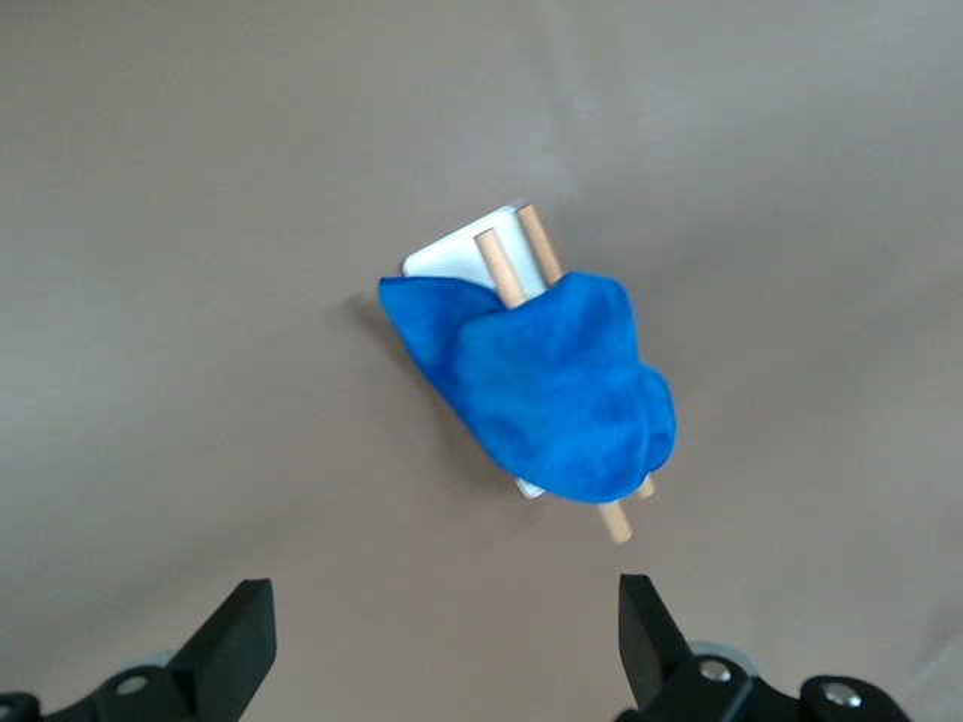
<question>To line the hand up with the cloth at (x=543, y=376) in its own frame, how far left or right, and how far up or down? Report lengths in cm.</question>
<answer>right by 4.6, up by 3.9</answer>
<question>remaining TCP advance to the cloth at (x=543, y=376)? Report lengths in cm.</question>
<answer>20.4</answer>
